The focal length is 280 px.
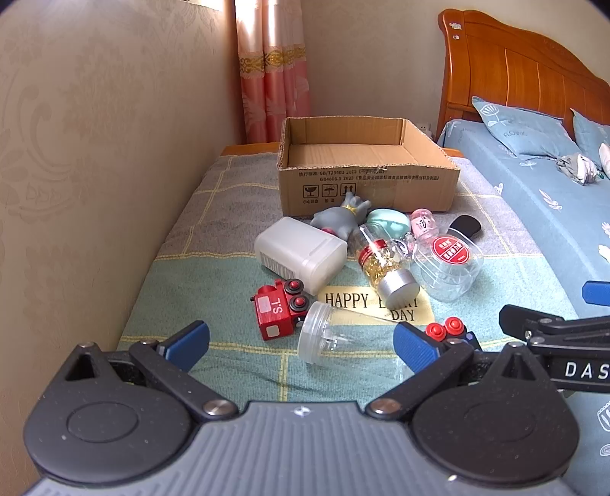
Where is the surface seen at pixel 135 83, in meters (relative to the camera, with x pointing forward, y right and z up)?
(0.267, -0.214, 0.222)

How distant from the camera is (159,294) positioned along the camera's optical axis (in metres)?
0.306

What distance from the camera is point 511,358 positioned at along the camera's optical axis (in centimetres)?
7.2

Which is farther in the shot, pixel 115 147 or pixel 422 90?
pixel 422 90

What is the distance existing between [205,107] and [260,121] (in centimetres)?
25.9

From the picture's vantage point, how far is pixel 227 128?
0.681m

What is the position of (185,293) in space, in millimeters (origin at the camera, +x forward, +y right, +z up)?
(303, -133, -42)

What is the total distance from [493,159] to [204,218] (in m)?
1.000

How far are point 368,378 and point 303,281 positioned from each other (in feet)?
0.371

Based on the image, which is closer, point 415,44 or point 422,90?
point 415,44

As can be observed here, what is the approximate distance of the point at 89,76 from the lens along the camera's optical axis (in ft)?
0.596

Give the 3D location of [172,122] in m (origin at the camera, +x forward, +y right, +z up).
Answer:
(0.387, -0.210, 0.216)

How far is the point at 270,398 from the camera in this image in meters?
0.215

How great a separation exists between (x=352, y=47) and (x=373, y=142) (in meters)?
0.970

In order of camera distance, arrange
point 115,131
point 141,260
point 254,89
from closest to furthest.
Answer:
point 115,131
point 141,260
point 254,89

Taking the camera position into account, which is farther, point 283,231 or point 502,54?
point 502,54

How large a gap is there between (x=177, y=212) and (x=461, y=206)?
46.3 centimetres

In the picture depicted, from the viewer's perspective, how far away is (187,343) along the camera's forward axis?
114mm

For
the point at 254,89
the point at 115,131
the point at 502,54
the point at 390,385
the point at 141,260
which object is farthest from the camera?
the point at 502,54

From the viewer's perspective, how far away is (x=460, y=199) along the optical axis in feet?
1.381

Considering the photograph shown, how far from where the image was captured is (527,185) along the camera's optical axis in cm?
69.2

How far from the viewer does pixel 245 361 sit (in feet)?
0.788

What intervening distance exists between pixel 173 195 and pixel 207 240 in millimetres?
119
